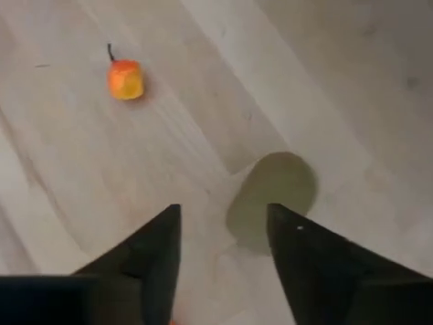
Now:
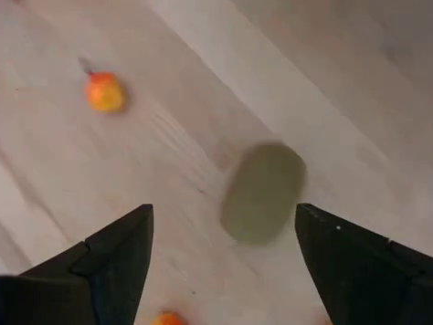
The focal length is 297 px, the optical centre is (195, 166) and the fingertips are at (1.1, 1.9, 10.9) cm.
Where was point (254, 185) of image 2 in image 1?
[264, 192]
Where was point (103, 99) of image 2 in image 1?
[125, 87]
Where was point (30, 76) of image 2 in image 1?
[50, 53]
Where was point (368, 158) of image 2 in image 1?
[378, 182]
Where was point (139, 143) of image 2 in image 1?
[151, 136]
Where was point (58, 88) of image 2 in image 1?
[77, 70]
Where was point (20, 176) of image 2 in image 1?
[24, 152]
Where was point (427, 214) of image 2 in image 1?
[427, 245]
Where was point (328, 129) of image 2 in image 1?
[343, 148]
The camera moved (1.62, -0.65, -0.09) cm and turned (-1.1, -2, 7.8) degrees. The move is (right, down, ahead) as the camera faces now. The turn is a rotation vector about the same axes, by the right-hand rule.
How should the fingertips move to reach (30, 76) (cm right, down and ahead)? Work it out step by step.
Match in image 1: (50, 53)
Lens distortion: small
Without the rotation = (50, 53) rotated by (1.1, 2, -7.8) degrees = (48, 68)
Shift in x = 48 - 30 = 18 px
Pixels from centre = 48 - 195 = -147 px
Depth = (focal length × move right - pixels from centre × move ahead) / shift = (297 × 1.62 - (-147) × (-0.09)) / 18 = (481.14 - 13.23) / 18 = 467.91 / 18 = 26.0 cm
Right of the camera ≈ -14.6 cm
Down from the camera ≈ -8.0 cm
Offset = (right, down, depth) - fingertips = (-14.6, -8.0, 26.0) - (1.1, 1.9, 10.9) = (-15.7, -9.9, 15.1) cm
Between the fingers? no
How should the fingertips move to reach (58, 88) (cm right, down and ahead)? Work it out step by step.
Match in image 1: (77, 70)
Lens distortion: small
Without the rotation = (77, 70) rotated by (1.1, 2, -7.8) degrees = (76, 81)
Shift in x = 76 - 58 = 18 px
Pixels from centre = 76 - 195 = -119 px
Depth = (focal length × move right - pixels from centre × move ahead) / shift = (297 × 1.62 - (-119) × (-0.09)) / 18 = (481.14 - 10.71) / 18 = 470.43 / 18 = 26.1 cm
Right of the camera ≈ -12.2 cm
Down from the camera ≈ -6.9 cm
Offset = (right, down, depth) - fingertips = (-12.2, -6.9, 26.1) - (1.1, 1.9, 10.9) = (-13.3, -8.8, 15.2) cm
Between the fingers? no
